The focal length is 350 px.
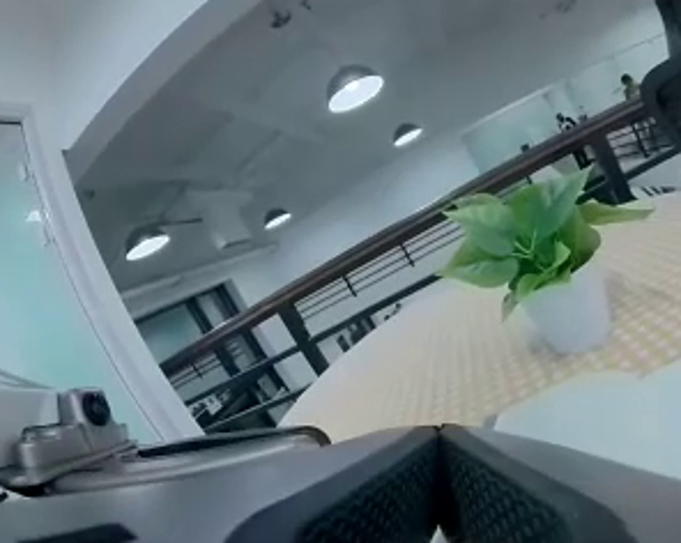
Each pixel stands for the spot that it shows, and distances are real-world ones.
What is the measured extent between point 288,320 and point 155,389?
0.70 meters

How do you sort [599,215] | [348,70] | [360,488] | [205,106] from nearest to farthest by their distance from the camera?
[360,488]
[599,215]
[348,70]
[205,106]

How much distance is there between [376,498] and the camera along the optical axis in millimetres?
77

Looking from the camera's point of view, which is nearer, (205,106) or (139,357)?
(139,357)

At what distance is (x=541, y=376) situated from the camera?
12.85 inches

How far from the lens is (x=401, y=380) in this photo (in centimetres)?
54.7

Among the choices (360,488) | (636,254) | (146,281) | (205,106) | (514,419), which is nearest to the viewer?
(360,488)

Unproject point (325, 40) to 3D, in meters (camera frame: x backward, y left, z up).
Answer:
(-3.412, 0.276, 2.485)

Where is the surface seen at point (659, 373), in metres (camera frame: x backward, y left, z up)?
(-0.203, -0.256, -0.092)

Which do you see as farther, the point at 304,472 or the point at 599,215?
the point at 599,215

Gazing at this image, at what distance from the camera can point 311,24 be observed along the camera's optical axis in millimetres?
3131

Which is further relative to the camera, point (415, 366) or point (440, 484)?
point (415, 366)

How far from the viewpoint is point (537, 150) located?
97.1 centimetres

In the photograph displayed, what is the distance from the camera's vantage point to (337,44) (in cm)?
353.2

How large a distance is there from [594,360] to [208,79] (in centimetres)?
395.3

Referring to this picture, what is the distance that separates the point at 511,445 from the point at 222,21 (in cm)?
173.2

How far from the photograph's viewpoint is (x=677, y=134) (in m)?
0.46

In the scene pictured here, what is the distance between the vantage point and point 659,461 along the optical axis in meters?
0.15

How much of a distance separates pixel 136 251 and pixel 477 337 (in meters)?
3.93

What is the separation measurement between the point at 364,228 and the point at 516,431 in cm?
548.2

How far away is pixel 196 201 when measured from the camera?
485.0 centimetres

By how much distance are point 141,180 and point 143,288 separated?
5.075ft

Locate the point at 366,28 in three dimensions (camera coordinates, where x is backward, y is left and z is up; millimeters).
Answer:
(-3437, -164, 2717)
